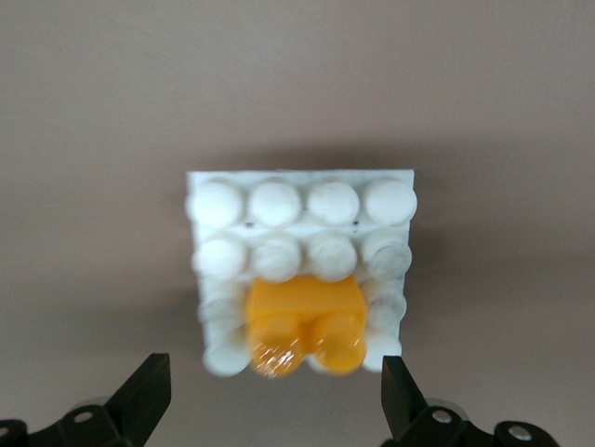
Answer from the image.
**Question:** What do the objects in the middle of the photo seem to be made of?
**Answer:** They seem to be made of plastic.

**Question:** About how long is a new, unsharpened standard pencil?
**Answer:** About 19 cm

**Question:** Distance of the yellow block near column 303, row 311 from the lens? In cm, please. A rough figure will do.
**Answer:** 19

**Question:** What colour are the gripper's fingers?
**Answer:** Black

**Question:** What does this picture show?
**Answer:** A small yellow-orange toy building block sits on a larger white studded one on a plain surface, with two dark gripper fingers at the bottom corners.

